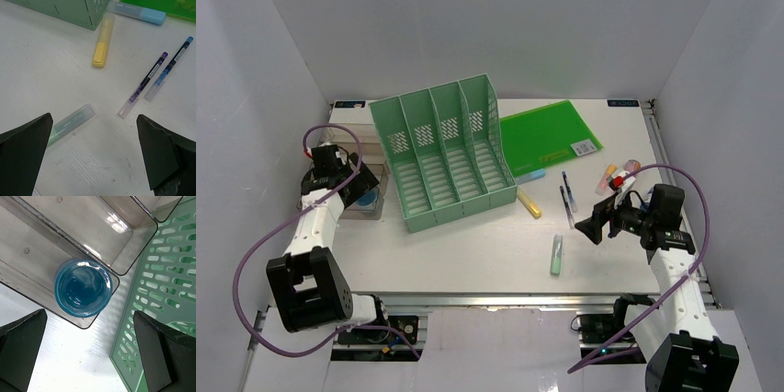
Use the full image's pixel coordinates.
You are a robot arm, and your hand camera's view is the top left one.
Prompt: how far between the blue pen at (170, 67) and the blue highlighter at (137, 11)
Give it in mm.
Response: Roughly 128 mm.

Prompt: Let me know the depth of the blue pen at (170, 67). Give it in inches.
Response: Roughly 10.9 in.

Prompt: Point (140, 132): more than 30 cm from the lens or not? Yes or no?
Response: No.

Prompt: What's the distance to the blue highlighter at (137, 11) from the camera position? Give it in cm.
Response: Roughly 30.8 cm.

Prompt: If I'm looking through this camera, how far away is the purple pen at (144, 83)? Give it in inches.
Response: Roughly 10.9 in.

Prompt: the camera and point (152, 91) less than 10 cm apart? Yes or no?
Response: No.

